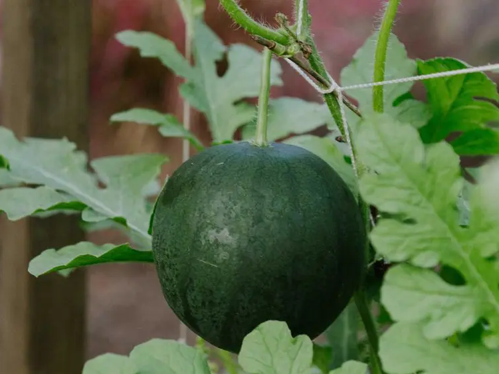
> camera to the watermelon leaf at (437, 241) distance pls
0.670 m
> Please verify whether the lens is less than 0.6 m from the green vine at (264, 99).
nope
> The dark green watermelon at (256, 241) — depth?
0.730 m
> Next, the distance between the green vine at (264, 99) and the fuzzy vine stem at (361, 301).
0.178 m
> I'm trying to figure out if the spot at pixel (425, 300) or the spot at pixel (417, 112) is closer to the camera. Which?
the spot at pixel (425, 300)
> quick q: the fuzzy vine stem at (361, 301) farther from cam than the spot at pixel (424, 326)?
yep
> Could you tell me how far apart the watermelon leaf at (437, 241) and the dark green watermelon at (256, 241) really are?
0.130 m
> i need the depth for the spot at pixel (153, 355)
0.739 m
